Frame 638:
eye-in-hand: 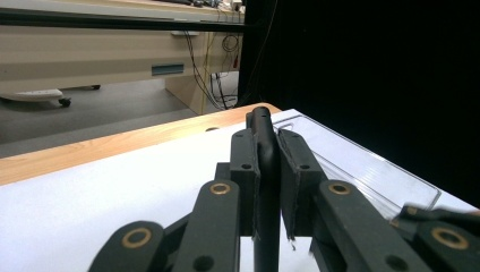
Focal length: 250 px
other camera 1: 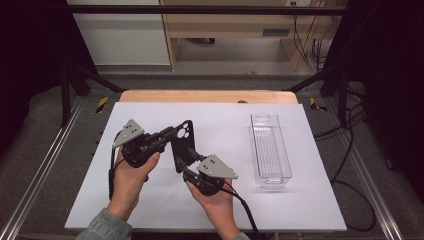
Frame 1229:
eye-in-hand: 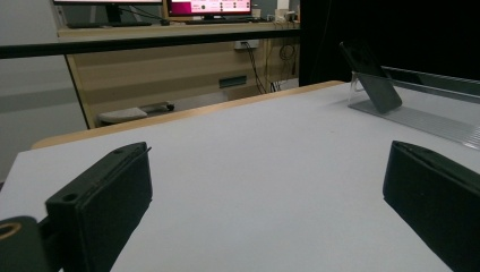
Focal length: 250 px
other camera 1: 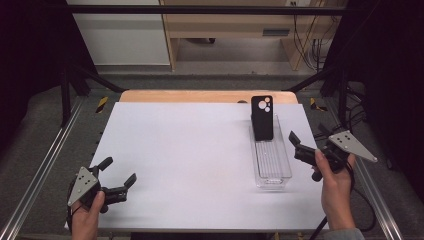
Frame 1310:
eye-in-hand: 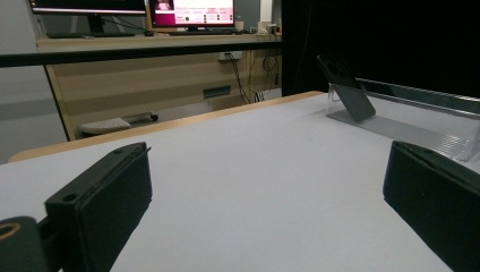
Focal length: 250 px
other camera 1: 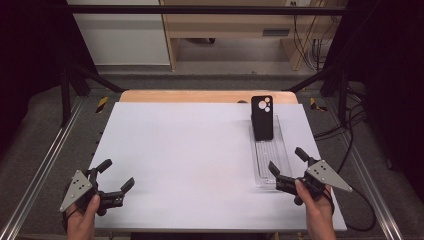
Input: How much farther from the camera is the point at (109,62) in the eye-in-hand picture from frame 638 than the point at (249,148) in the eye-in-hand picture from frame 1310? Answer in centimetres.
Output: 90
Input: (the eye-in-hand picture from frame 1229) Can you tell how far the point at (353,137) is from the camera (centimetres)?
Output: 39
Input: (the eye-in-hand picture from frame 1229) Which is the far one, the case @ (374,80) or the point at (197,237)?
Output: case @ (374,80)
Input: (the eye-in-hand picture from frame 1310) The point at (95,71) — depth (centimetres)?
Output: 127
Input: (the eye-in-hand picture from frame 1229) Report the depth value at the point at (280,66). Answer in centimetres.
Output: 183
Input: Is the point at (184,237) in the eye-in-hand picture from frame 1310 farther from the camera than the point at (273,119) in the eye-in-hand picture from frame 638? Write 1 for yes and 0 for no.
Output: 0
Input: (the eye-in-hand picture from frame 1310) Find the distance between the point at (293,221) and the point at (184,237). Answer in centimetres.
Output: 11
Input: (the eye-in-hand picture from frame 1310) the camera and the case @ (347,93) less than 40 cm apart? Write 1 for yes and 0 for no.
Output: 0
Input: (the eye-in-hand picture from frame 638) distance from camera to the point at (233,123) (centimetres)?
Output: 60
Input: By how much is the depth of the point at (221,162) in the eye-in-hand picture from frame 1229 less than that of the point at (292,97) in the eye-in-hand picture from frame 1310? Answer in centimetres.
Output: 40
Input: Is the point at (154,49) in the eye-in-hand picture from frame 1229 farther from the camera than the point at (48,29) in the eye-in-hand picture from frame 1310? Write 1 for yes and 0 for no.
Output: 0
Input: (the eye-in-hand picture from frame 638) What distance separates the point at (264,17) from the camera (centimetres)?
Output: 137
